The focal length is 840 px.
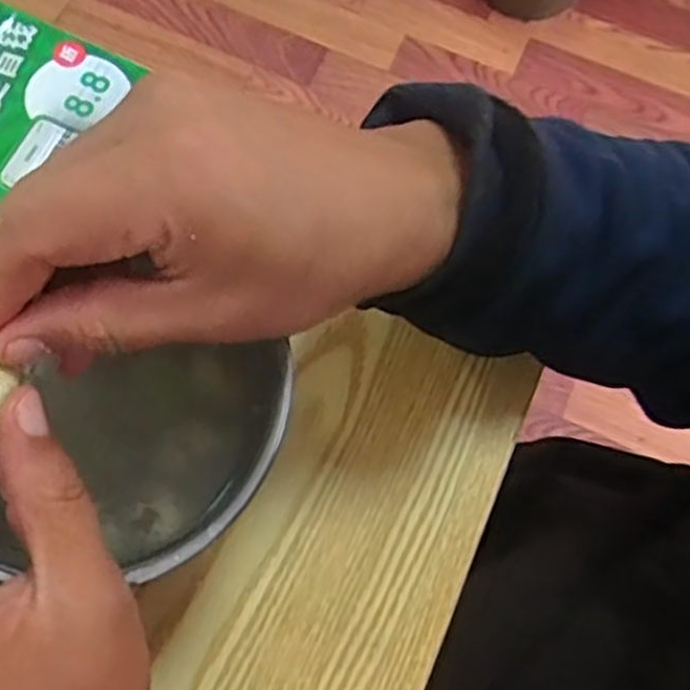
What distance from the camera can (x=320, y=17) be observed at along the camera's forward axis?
4.279 ft

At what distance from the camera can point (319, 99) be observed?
127.7 cm

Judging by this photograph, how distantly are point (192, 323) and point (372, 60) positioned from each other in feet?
3.806

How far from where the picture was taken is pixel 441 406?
1.261 feet

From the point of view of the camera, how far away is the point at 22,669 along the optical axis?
209 mm

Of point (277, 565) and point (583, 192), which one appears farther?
point (277, 565)

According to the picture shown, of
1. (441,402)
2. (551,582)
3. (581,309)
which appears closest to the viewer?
(581,309)

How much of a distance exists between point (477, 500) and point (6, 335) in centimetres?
22.2

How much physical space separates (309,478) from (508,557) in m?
0.163

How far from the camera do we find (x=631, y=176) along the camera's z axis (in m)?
0.321

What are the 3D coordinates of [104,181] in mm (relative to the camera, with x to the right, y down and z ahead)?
(-60, -41, 202)

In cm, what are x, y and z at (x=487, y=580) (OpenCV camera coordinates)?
(7.5, 12.5, 47.5)

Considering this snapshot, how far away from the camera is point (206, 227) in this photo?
0.208 meters

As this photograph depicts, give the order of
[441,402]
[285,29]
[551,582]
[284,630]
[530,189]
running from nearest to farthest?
[530,189]
[284,630]
[441,402]
[551,582]
[285,29]

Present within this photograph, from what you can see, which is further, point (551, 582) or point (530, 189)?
point (551, 582)

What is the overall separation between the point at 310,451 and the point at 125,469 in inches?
3.23

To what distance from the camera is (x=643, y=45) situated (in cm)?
140.6

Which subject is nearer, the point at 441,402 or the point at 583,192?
the point at 583,192

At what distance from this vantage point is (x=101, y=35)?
1215mm

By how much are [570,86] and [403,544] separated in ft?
3.771

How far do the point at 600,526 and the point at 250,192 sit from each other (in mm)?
334

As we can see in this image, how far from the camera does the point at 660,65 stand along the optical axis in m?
1.398

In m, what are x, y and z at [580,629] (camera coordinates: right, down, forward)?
(0.104, 0.126, 0.402)
